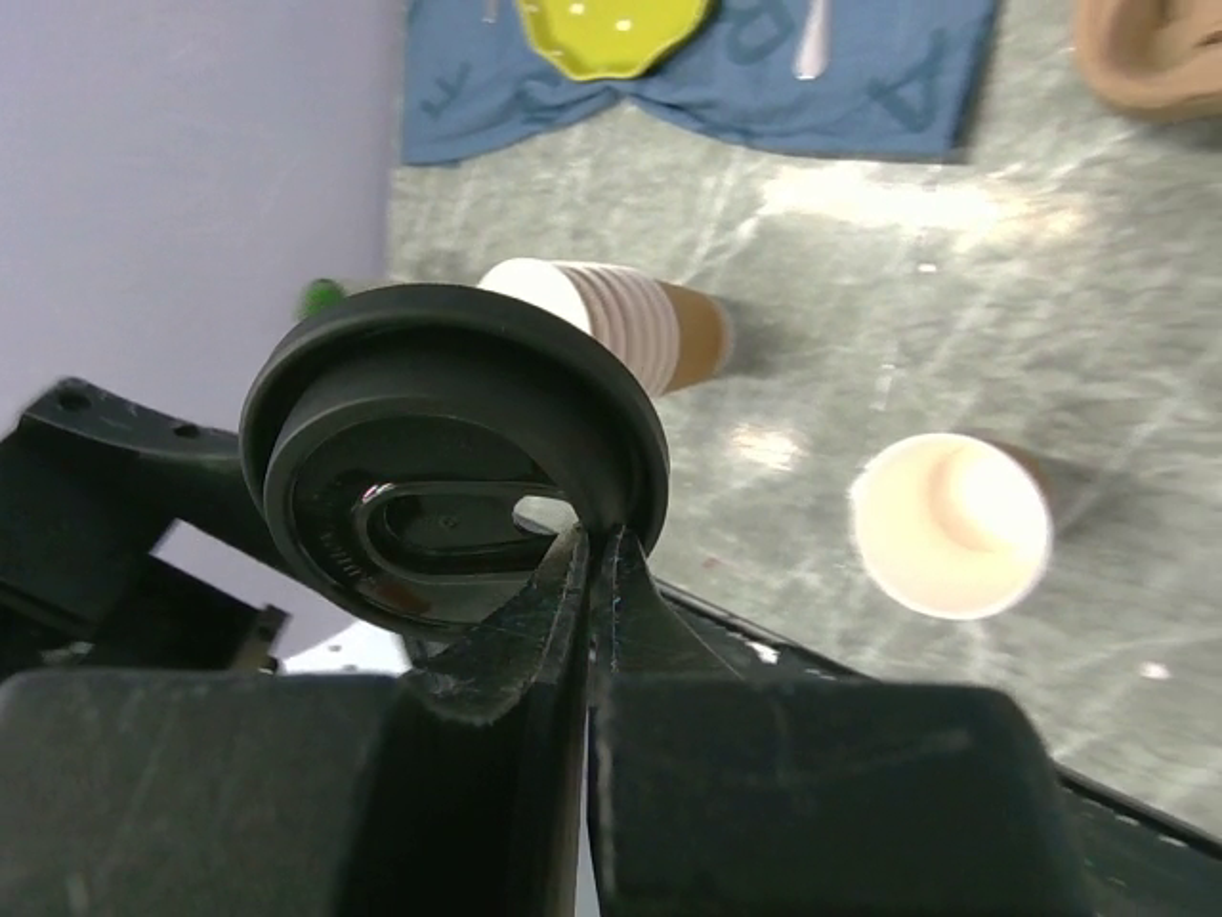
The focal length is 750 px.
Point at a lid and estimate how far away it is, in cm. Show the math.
Position in the image: (461, 449)
Opposite edges: (268, 524), (626, 371)
Span in pixels = √((626 − 268)² + (524 − 371)²) = 389 px
Physical span ≈ 7.6 cm
Depth = focal length × physical span ÷ span in pixels = 750 × 7.6 ÷ 389 = 14.7 cm
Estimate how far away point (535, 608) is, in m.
0.101
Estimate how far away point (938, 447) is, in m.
0.375
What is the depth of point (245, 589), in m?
0.748
